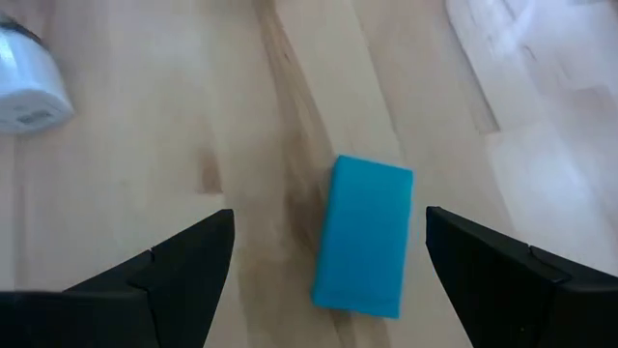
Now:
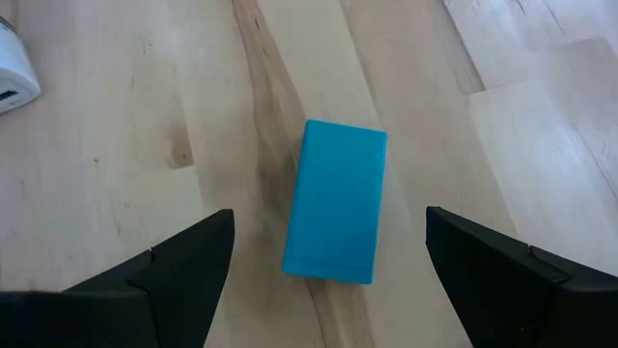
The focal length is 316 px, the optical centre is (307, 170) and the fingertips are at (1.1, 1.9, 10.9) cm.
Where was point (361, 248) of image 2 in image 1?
[390, 284]
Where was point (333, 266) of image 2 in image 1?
[362, 298]
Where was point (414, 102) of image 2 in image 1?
[435, 140]
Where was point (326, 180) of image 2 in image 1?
[356, 214]
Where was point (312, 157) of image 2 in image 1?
[342, 190]
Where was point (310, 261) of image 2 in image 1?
[339, 293]
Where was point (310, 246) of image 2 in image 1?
[341, 280]
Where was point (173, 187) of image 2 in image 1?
[200, 211]
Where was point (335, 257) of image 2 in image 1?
[365, 292]
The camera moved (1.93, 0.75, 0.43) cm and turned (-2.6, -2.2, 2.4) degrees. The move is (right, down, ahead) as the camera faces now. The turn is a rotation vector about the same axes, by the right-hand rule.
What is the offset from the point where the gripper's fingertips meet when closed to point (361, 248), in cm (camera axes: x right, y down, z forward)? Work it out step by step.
Match in image 1: (390, 284)
Lens distortion: small
Without the rotation = (390, 284) rotated by (2.6, 2.2, -2.4) degrees = (406, 265)
Shift in x = 406 − 361 = 45 px
Pixels from centre = 406 − 307 = 99 px
Depth = (focal length × move right − pixels from centre × move ahead) ÷ shift = (316 × 1.93 − 99 × 0.43) ÷ 45 = (609.88 − 42.57) ÷ 45 = 567.31 ÷ 45 = 12.6 cm
Right of the camera = (x − centre x) × depth ÷ focal length = (361 − 307) × 12.6 ÷ 316 = 2.2 cm
Down from the camera = (y − centre y) × depth ÷ focal length = (248 − 170) × 12.6 ÷ 316 = 3.1 cm
Offset = (right, down, depth) − fingertips = (2.2, 3.1, 12.6) − (1.1, 1.9, 10.9) = (1.1, 1.2, 1.7) cm
Is that point where the fingertips would close? maybe
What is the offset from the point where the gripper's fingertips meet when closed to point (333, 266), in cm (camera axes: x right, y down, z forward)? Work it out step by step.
Match in image 1: (362, 298)
Lens distortion: small
Without the rotation = (362, 298) rotated by (2.6, 2.2, -2.4) degrees = (379, 280)
Shift in x = 379 − 333 = 46 px
Pixels from centre = 379 − 307 = 72 px
Depth = (focal length × move right − pixels from centre × move ahead) ÷ shift = (316 × 1.93 − 72 × 0.43) ÷ 46 = (609.88 − 30.96) ÷ 46 = 578.92 ÷ 46 = 12.6 cm
Right of the camera = (x − centre x) × depth ÷ focal length = (333 − 307) × 12.6 ÷ 316 = 1.0 cm
Down from the camera = (y − centre y) × depth ÷ focal length = (266 − 170) × 12.6 ÷ 316 = 3.8 cm
Offset = (right, down, depth) − fingertips = (1.0, 3.8, 12.6) − (1.1, 1.9, 10.9) = (-0.1, 1.9, 1.7) cm
Is that point where the fingertips would close? no
